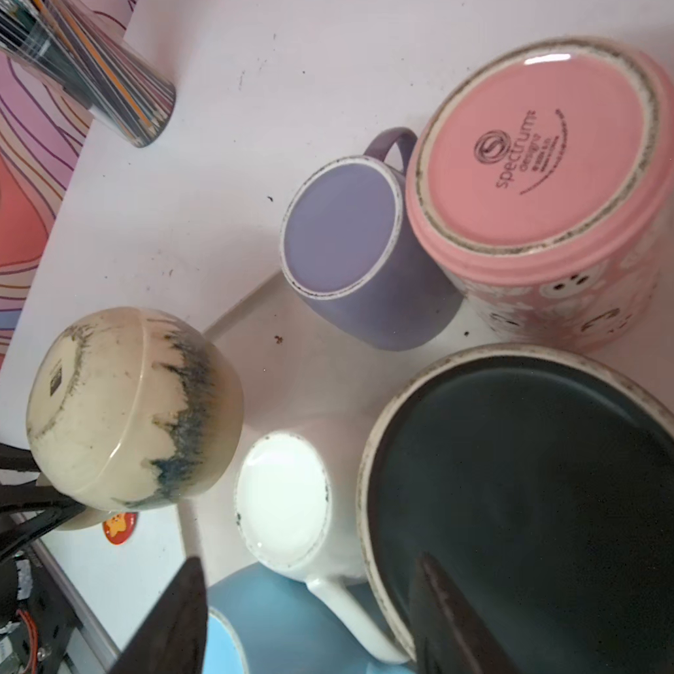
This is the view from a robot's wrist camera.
[request] If the frame stays fixed, which way must the picture move to put the pink mug at 554,141 in the centre, left or right?
(A) right (B) left
[reply] (B) left
[request] Suppose the white mug at 297,473 gets packed so it sits right over the pink mug at 554,141. In the photo, does the white mug at 297,473 move right or left?
(A) right (B) left
[reply] (A) right
[request] Suppose the photo is turned upside down. Does the white mug at 297,473 end up nearer the top than the pink mug at 554,141?
(A) no (B) yes
[reply] (B) yes
